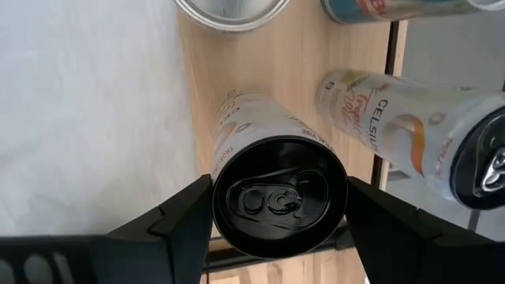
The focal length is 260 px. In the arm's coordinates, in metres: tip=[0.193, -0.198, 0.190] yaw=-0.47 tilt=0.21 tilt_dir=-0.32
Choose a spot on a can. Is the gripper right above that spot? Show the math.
Can: at (432, 127)
Going straight down, the gripper lands at: (279, 186)
Error right in the picture ≈ 0.080 m
Error up in the picture ≈ 0.019 m
Picture right, in the arm's axes = (cos(yaw), sin(yaw)) = (cos(-0.47), sin(-0.47)) = (0.892, -0.453)
Picture up, in the arm's axes = (-sin(yaw), cos(yaw)) = (0.453, 0.892)
Move = error right × picture right + error up × picture up = 0.080 × (0.892, -0.453) + 0.019 × (0.453, 0.892) = (0.080, -0.019) m
Goal = tip + move = (0.193, -0.198) + (0.080, -0.019) = (0.273, -0.217) m
Length of the move = √(0.080² + (-0.019)²) = 0.082 m
Lined up (within 0.02 m)? 0.082 ≥ 0.02, so no
